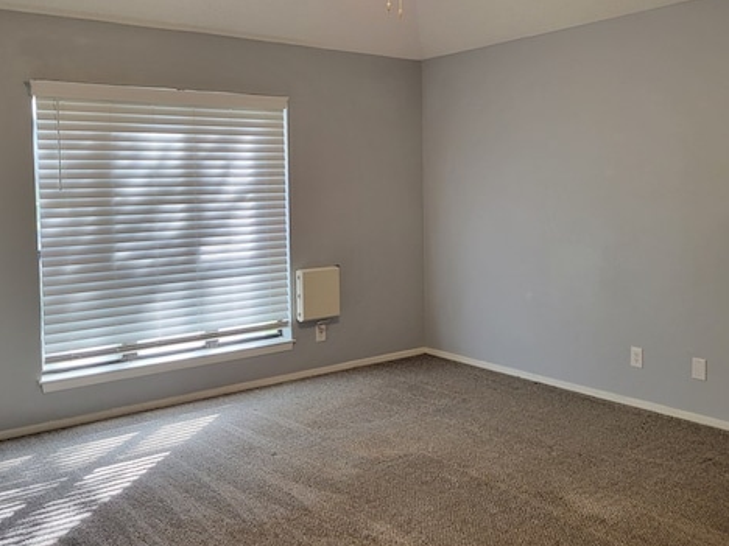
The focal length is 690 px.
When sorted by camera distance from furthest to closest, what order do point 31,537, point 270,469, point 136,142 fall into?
point 136,142, point 270,469, point 31,537

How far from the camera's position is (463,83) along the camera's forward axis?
5160 mm

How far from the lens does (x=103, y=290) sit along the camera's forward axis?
4.16 meters

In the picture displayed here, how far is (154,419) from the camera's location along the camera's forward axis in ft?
13.8

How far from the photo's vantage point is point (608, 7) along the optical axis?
161 inches

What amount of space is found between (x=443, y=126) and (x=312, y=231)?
136cm

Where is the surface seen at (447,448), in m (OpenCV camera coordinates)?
(0.44, 0.92, 3.66)

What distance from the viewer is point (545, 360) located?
4.81 m

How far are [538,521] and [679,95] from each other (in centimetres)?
254

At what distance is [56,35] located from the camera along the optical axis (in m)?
3.86

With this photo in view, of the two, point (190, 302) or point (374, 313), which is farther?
point (374, 313)

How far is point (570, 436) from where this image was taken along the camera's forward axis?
12.5 feet

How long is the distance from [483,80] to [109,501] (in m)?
3.67

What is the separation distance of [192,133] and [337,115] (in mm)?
1148

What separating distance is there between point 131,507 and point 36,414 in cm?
131

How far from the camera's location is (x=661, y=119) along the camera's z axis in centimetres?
400

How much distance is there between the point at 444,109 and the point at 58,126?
111 inches

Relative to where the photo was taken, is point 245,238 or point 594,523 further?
point 245,238

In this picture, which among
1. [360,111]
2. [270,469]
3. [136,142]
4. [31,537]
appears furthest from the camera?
[360,111]

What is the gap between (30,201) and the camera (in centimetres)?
386

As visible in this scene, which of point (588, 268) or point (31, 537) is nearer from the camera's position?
point (31, 537)

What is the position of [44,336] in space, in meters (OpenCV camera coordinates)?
(-1.84, 0.36, 4.00)

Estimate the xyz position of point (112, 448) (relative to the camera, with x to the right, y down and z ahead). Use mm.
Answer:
(-1338, 933, 3741)
